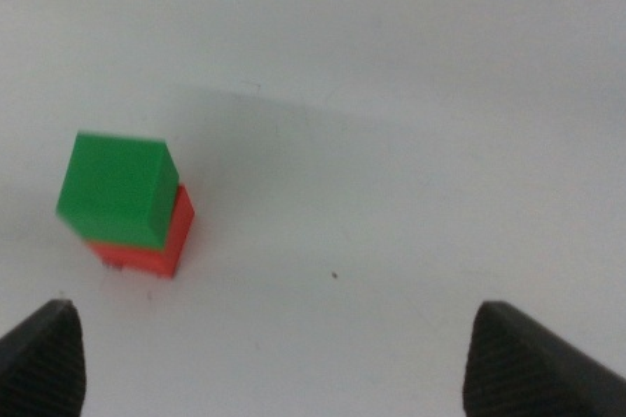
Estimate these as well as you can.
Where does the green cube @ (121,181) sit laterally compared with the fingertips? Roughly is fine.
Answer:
From here, 0.07 meters left.
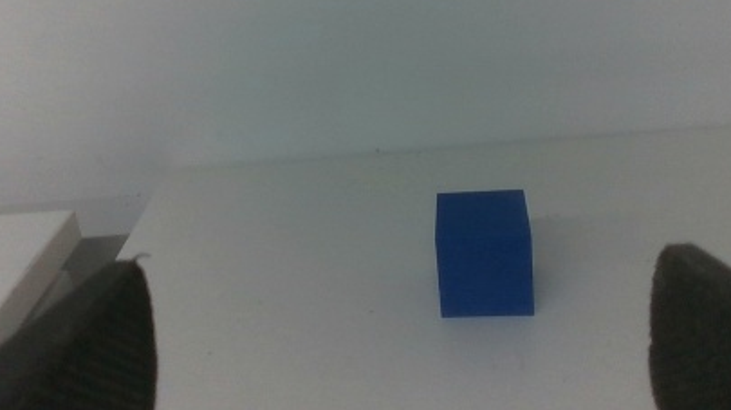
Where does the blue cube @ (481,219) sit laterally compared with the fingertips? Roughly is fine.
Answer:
From here, 0.05 meters right.
